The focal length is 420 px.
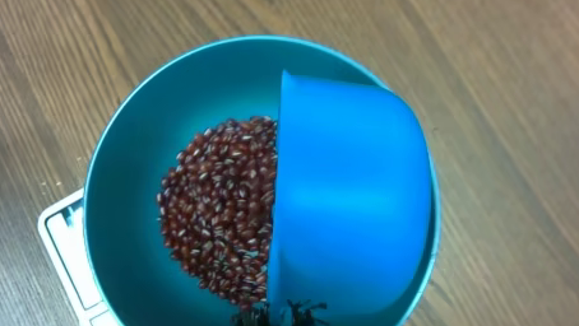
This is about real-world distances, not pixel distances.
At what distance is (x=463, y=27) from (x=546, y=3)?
0.070 meters

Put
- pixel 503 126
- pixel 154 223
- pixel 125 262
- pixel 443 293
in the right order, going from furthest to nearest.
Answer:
pixel 503 126 → pixel 443 293 → pixel 154 223 → pixel 125 262

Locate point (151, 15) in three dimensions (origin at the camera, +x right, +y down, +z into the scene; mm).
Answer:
(-104, -110, 314)

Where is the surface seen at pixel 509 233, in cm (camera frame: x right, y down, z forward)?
(15.9, 5.1, 29.6)

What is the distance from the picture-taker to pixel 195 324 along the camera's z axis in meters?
0.220

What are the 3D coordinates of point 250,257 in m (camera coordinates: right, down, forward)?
(-0.023, 0.056, 0.241)

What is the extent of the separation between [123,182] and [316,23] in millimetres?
188

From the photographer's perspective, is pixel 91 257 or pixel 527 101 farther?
pixel 527 101

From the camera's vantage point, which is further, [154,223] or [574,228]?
[574,228]

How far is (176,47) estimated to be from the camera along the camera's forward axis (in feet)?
1.019

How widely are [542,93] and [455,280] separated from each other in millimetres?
156

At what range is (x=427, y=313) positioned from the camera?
285mm

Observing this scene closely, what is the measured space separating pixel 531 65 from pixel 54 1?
364 millimetres

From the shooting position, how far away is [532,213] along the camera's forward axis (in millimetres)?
299

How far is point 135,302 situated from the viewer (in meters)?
0.200

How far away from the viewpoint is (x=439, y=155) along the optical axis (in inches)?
11.95

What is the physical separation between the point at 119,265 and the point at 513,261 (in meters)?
0.262

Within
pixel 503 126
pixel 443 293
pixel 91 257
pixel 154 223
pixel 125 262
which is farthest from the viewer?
pixel 503 126

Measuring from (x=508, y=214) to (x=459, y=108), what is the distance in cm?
8.5

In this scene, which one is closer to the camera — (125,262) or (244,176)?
(125,262)

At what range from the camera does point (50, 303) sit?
11.02 inches

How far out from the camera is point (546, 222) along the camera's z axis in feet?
0.978

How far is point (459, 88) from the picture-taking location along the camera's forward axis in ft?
1.025
